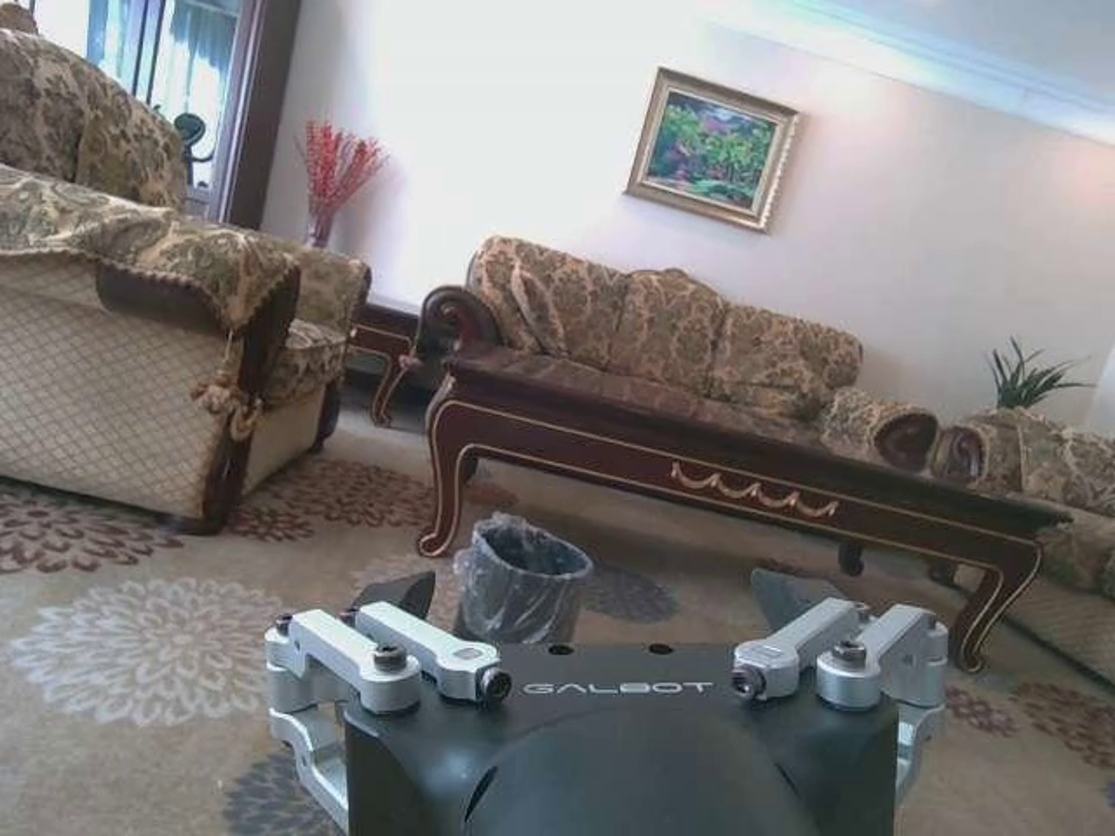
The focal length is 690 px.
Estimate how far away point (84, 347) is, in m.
1.38
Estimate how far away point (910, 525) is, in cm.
181.4
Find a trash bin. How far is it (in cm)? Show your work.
Location: (525, 575)
Opposite edges: (459, 577), (587, 577)
Size in the image = 587 - 459 = 128 px
Physical size ≈ 22.6 cm
Distance = focal length × physical size / size in the image = 690 × 22.6 / 128 = 121.8 cm
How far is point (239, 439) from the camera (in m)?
1.52
